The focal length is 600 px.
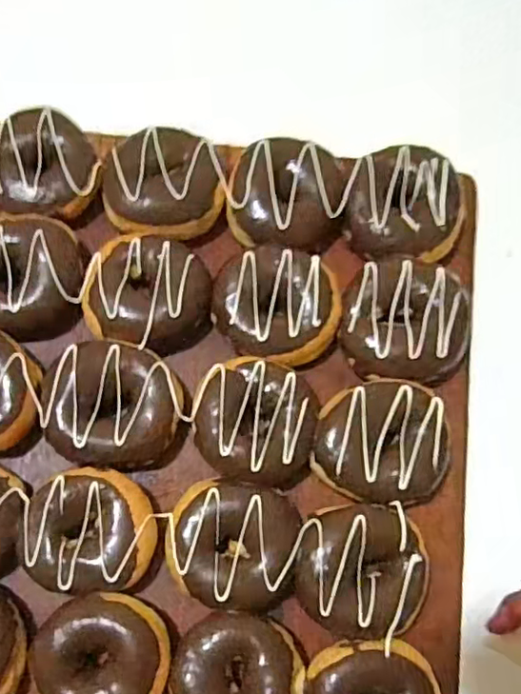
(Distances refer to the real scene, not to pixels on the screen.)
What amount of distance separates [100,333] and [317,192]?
0.201 metres

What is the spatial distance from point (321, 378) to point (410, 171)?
0.571 ft

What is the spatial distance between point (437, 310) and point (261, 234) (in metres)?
0.148

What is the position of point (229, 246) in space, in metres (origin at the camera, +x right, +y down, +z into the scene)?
(-0.027, -0.082, 0.522)

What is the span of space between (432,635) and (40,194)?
0.453m

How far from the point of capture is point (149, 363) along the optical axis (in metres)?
0.446

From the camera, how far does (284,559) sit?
0.413 meters

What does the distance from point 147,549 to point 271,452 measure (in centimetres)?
11.4

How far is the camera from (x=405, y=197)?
0.510 meters

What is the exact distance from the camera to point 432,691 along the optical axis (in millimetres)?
396

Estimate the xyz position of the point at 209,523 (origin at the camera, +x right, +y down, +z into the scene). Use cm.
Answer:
(-3.6, 12.5, 41.4)

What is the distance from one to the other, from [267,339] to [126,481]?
149 millimetres

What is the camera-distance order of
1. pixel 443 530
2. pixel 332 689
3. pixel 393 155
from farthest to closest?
pixel 393 155 > pixel 443 530 > pixel 332 689

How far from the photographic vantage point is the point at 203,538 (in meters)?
0.411

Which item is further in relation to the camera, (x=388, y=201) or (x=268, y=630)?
(x=388, y=201)

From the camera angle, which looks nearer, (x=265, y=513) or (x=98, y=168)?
(x=265, y=513)

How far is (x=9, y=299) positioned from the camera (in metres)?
0.459

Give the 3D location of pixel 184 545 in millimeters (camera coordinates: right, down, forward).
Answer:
(-54, 142, 412)

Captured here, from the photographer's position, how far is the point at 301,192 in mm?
501

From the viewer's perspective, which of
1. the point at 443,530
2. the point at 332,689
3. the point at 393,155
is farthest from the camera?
the point at 393,155

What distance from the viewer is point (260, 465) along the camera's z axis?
42.4 cm

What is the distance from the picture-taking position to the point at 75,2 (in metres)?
0.769
